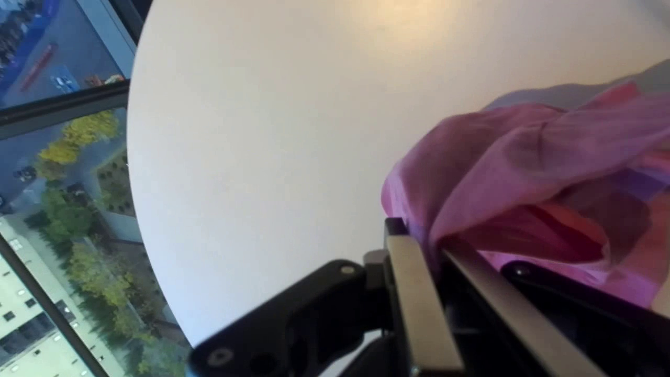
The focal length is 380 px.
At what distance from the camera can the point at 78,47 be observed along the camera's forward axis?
2526mm

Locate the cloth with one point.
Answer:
(492, 173)

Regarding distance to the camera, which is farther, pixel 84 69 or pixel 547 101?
pixel 84 69

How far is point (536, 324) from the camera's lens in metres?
0.088

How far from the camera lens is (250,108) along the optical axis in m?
0.383

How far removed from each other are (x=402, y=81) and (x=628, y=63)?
14.3 centimetres

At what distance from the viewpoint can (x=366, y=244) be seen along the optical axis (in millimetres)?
396

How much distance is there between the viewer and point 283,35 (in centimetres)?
33.0

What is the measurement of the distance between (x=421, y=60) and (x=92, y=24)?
9.230 feet

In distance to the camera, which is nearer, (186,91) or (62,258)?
(186,91)

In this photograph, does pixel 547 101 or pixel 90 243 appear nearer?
pixel 547 101

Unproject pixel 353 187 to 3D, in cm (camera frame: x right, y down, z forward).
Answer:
(1.5, -0.3, 37.0)

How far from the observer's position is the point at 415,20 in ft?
0.913

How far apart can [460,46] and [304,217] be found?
0.231 meters

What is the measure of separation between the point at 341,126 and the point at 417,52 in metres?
0.093

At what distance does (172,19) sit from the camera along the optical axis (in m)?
0.377

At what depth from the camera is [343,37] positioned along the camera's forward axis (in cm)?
30.8

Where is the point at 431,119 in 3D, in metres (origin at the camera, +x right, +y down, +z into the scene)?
(0.075, -0.056, 0.304)
